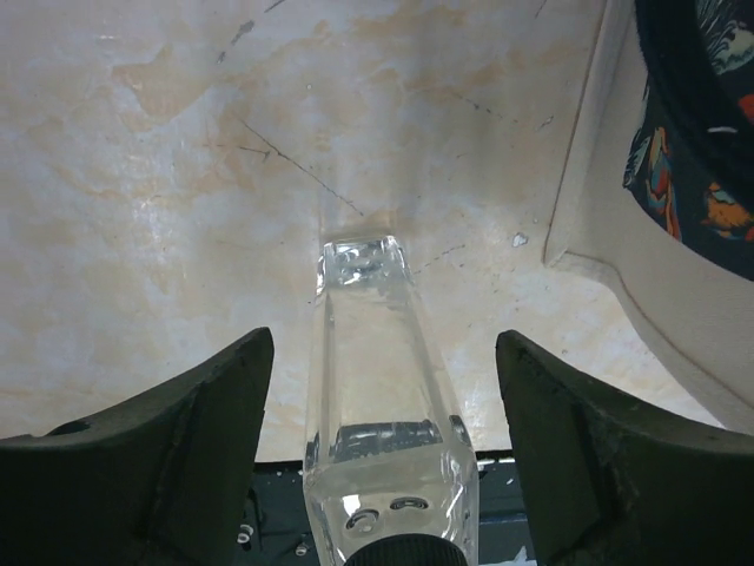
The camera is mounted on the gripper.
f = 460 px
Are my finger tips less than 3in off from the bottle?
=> Yes
